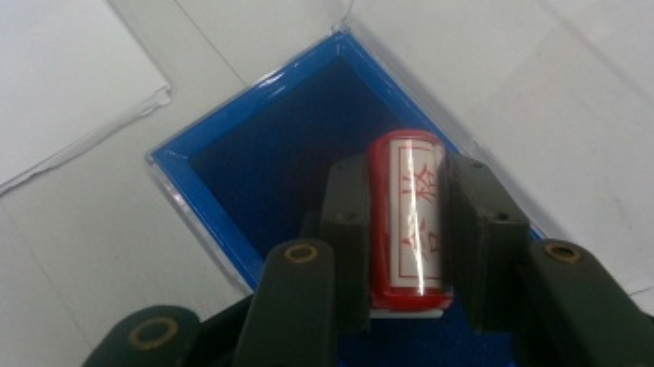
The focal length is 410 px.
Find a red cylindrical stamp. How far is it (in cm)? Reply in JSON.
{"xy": [407, 153], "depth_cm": 9.3}
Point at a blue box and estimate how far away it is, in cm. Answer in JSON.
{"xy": [243, 164], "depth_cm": 13.5}
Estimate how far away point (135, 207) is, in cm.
14.1
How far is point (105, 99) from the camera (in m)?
0.150
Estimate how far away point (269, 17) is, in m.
0.172
